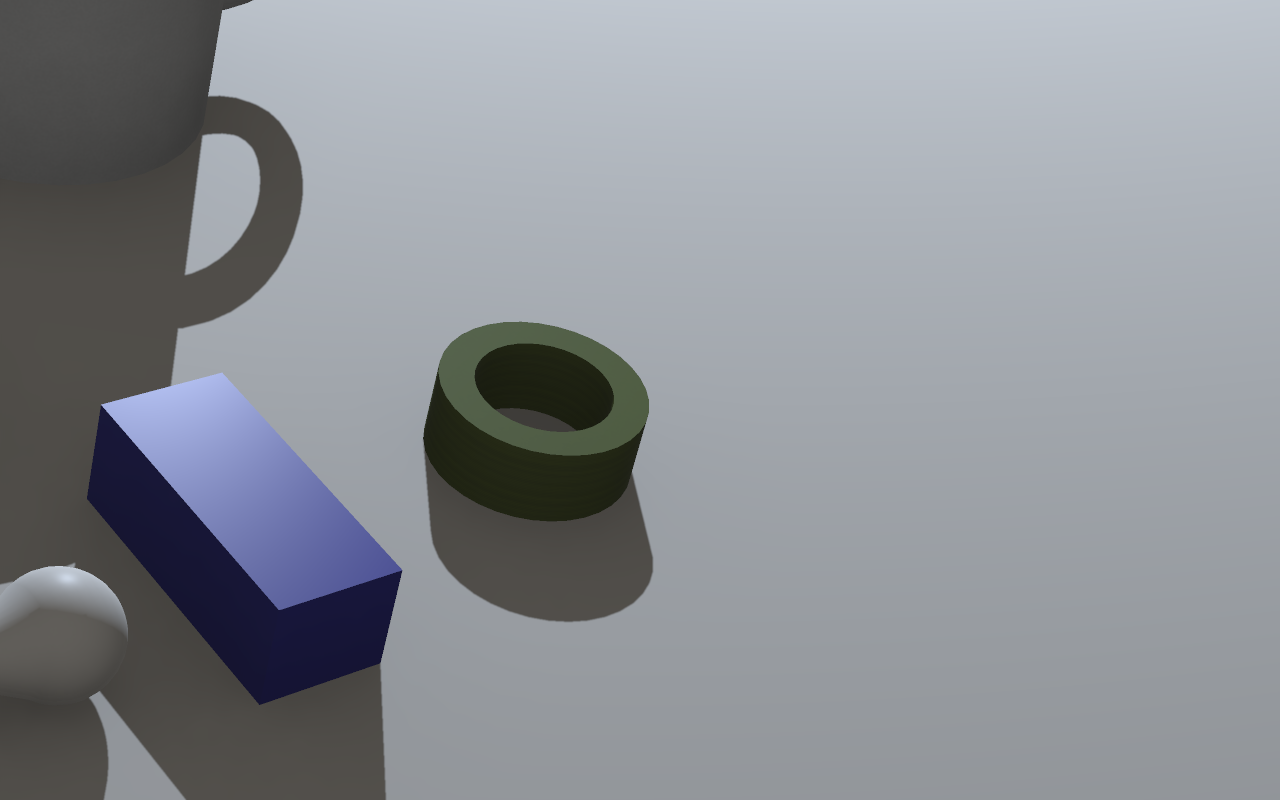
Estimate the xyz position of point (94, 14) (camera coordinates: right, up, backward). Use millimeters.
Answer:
(-127, 90, -697)

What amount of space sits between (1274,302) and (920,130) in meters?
0.109

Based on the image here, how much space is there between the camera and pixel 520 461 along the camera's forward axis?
25.75 inches

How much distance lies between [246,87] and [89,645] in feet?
0.800

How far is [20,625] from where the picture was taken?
22.35 inches

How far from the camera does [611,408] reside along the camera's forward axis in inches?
26.57

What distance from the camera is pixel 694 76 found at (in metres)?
0.835

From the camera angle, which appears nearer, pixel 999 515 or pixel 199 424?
pixel 199 424

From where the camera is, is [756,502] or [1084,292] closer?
[756,502]

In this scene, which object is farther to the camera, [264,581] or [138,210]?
[138,210]

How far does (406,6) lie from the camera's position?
0.829 metres

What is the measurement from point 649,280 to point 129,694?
20.8cm

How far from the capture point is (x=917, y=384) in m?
0.740

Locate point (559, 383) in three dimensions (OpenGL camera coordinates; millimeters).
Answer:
(-19, 4, -690)

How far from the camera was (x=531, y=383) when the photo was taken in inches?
27.19

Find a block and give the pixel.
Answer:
[242,536]

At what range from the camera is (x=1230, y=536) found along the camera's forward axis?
28.29 inches

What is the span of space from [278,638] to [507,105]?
9.79 inches
